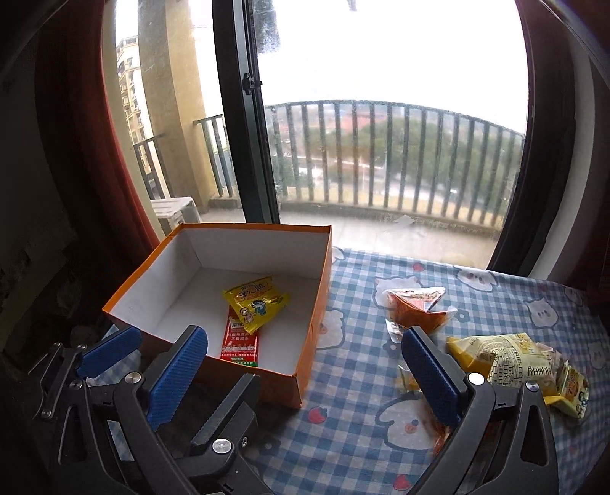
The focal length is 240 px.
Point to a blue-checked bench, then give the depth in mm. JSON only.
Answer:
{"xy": [354, 366], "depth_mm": 294}

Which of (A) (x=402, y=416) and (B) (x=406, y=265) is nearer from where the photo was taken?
(A) (x=402, y=416)

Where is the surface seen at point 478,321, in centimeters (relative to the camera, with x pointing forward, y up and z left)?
(31.1, -10.4, -30.0)

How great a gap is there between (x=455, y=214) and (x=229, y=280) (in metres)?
0.604

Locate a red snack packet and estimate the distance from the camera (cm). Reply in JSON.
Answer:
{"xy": [240, 343], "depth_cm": 31.5}

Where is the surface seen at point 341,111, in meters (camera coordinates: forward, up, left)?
(0.493, 0.374, -0.094)

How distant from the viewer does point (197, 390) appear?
0.271 m

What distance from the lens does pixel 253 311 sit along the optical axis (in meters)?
0.324

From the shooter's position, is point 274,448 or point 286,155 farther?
point 286,155

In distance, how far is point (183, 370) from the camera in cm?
8.0

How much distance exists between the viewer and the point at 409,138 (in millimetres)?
480

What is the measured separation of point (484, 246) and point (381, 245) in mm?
343

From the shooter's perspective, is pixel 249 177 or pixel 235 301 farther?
pixel 249 177

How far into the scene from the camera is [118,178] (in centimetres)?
53.8

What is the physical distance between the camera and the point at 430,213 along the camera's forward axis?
58.2 centimetres

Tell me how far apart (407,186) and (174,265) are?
1.926 ft

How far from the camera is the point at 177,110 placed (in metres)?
1.698

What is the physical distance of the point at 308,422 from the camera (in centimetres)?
23.7

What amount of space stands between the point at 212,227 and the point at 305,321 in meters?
0.233
